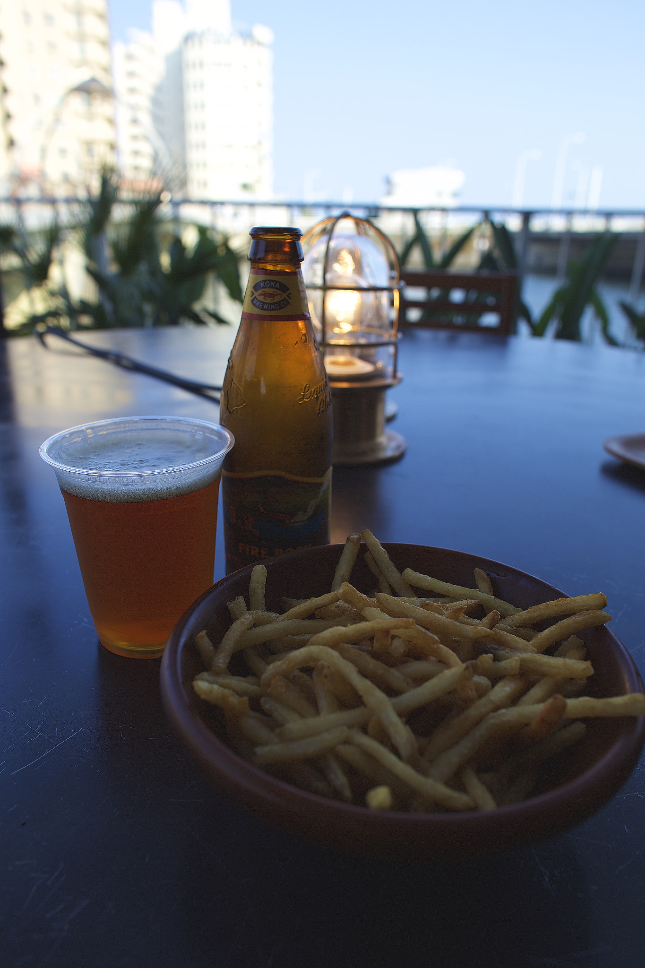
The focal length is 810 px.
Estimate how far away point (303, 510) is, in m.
0.427
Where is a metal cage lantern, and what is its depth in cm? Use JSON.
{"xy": [355, 330], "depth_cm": 74.8}
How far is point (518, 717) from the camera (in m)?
0.289
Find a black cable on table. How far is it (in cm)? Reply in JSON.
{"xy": [134, 365], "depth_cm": 85.0}
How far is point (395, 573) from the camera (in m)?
0.381
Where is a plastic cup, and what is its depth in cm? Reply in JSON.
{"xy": [140, 520], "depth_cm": 37.0}
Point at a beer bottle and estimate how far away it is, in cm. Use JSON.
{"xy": [275, 413], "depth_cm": 45.9}
